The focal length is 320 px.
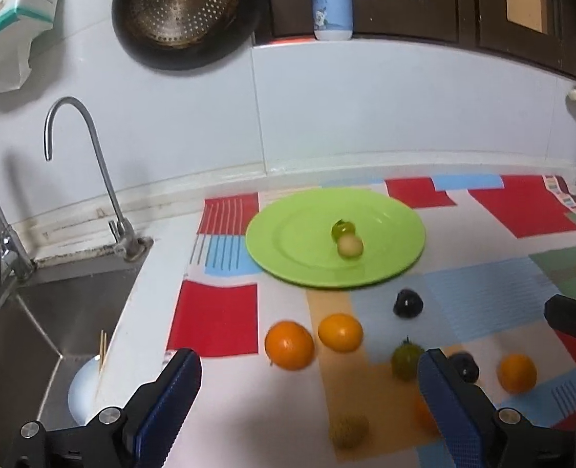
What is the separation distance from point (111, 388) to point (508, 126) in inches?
27.71

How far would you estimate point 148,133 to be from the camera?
443 millimetres

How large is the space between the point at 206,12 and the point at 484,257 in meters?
0.463

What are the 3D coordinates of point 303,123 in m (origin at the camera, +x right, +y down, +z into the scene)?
(0.022, -0.168, 0.457)

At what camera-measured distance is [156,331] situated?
28.7 centimetres

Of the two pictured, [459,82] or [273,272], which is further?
[459,82]

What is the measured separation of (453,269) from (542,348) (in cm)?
13.7

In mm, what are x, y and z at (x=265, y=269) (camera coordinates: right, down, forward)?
(-23, 36, 323)

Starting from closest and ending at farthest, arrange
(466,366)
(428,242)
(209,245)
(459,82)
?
(466,366) < (428,242) < (209,245) < (459,82)

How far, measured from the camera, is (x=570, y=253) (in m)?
0.307

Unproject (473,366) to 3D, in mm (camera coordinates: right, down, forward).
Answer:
(136, 94, 186)

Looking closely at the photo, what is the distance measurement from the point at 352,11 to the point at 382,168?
262 millimetres

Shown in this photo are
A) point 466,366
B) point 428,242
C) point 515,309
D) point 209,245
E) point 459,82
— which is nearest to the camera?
point 466,366

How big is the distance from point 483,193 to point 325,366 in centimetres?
41.9

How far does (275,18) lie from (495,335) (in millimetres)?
523

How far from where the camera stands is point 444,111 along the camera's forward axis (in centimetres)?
44.9

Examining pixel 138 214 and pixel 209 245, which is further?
pixel 138 214

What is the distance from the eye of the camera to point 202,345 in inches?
10.24

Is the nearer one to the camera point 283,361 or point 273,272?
point 283,361

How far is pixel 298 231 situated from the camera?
0.398 meters

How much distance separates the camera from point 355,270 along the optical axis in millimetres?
316

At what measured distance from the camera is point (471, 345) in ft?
0.741

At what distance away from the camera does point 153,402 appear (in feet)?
0.240
